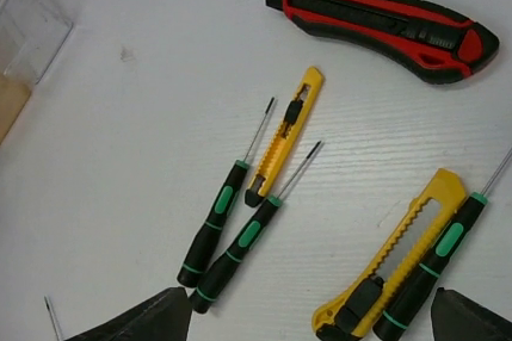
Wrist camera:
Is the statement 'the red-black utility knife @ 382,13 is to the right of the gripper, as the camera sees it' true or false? True.
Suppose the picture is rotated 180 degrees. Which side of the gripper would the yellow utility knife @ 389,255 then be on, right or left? Left.
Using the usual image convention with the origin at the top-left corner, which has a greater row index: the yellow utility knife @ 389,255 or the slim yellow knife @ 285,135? The yellow utility knife.
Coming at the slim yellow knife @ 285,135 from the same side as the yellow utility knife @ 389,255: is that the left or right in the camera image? Right.
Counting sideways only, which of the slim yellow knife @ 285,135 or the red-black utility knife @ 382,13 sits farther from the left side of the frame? The red-black utility knife.
